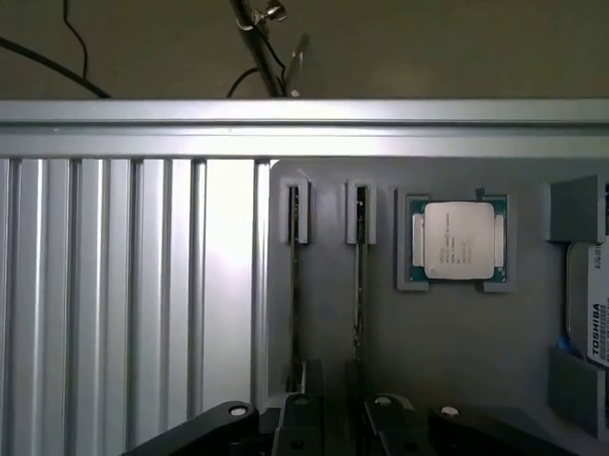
Would the processor chip make it through a 2 cm-wide passage?
no
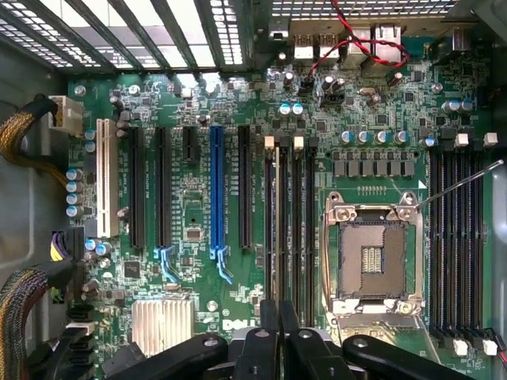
Would the square metal CPU socket make it through a 3 cm-wide passage?
no
